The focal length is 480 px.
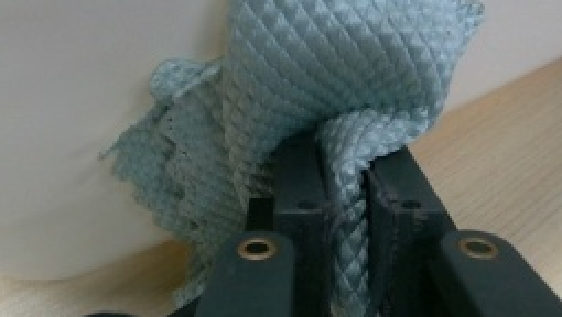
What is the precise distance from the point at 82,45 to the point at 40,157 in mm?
24

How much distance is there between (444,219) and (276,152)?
3.6cm

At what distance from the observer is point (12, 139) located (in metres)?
0.083

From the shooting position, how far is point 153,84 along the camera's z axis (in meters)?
0.088

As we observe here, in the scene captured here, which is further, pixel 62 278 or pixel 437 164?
pixel 437 164

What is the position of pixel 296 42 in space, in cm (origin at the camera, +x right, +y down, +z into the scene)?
(0.3, -2.1, 8.4)

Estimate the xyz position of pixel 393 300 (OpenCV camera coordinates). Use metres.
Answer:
(0.019, 0.023, 0.079)

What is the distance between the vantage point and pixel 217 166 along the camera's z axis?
101 millimetres

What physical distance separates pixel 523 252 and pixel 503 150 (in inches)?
1.45

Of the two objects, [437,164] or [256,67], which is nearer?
[256,67]

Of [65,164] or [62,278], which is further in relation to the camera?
[62,278]

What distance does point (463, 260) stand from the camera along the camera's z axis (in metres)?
0.066

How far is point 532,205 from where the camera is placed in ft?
0.491

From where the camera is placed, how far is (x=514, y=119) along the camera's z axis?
168 mm

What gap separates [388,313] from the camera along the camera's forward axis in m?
0.080

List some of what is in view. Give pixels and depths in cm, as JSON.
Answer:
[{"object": "pale grey-green waffle cloth", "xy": [351, 53], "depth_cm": 8.7}]

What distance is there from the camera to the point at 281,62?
0.086 meters
